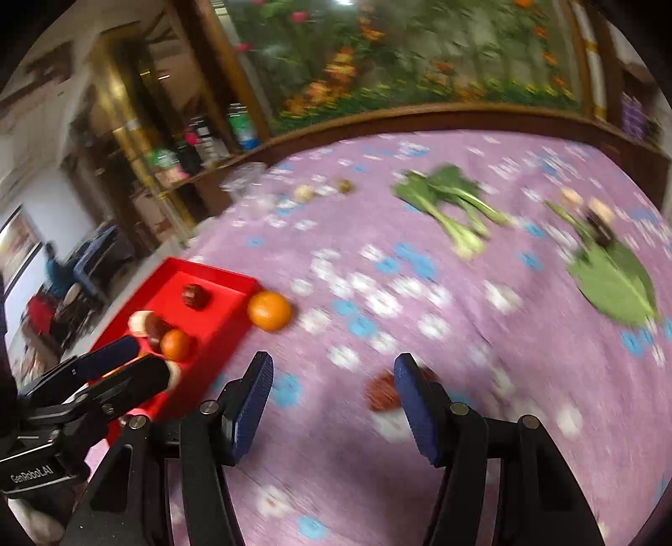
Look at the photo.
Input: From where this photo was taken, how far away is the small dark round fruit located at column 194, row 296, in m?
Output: 0.27 metres
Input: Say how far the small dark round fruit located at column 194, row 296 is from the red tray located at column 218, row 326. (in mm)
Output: 91 millimetres
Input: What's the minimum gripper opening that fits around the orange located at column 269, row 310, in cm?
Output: 4 centimetres
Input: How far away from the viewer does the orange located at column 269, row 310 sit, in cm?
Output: 22 centimetres
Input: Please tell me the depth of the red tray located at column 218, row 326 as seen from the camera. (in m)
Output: 0.21 metres
